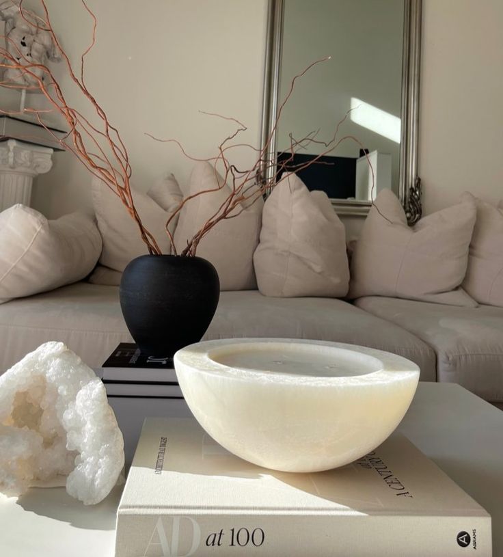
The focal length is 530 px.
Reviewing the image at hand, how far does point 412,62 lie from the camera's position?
2932mm

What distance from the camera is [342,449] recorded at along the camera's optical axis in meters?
0.46

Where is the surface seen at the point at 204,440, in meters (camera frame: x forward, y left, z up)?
(0.59, 0.05, -0.18)

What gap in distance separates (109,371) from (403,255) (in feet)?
5.63

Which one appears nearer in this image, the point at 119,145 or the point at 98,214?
the point at 98,214

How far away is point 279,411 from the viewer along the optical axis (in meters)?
0.44

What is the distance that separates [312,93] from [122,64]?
3.29ft

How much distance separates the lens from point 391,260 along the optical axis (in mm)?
2301

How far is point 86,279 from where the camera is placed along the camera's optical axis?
225 cm

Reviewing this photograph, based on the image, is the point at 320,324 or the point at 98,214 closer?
the point at 320,324

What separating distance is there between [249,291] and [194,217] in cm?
39

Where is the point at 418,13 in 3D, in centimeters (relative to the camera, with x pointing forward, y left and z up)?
(294, -92, 147)

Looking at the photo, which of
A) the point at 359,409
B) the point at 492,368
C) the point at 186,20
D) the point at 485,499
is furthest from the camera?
the point at 186,20

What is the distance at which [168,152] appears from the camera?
2785 mm

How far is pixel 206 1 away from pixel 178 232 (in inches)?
55.2

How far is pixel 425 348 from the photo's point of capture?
1.50 m

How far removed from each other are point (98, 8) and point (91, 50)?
0.21 metres

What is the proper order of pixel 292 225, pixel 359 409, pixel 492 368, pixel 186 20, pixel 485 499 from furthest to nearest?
1. pixel 186 20
2. pixel 292 225
3. pixel 492 368
4. pixel 485 499
5. pixel 359 409

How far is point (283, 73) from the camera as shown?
2816 millimetres

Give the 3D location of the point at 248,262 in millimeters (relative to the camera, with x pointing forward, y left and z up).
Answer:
(2238, 13, 66)

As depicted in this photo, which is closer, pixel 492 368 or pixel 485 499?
pixel 485 499

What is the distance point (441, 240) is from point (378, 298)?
358 millimetres

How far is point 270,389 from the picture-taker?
0.43 metres
